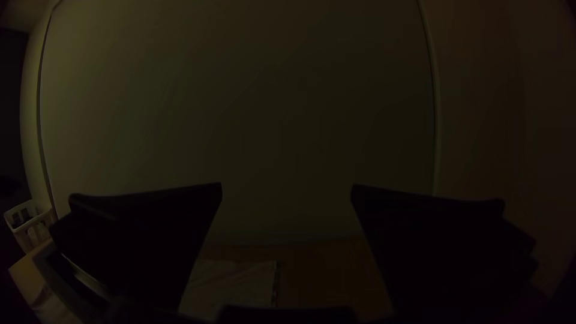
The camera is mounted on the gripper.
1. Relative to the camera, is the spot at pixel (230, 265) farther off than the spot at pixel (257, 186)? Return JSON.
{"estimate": false}
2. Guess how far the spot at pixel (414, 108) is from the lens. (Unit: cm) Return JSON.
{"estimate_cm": 53.9}
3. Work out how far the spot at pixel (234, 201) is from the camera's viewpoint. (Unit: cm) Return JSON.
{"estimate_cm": 54.1}
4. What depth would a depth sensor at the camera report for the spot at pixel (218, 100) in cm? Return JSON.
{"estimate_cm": 50.7}
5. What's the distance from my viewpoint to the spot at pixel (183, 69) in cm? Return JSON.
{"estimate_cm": 49.2}
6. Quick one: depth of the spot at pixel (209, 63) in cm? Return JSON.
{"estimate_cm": 49.3}
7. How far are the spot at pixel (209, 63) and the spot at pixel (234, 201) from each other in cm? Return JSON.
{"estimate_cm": 38.2}
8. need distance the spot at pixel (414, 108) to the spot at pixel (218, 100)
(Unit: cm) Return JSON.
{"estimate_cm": 56.5}
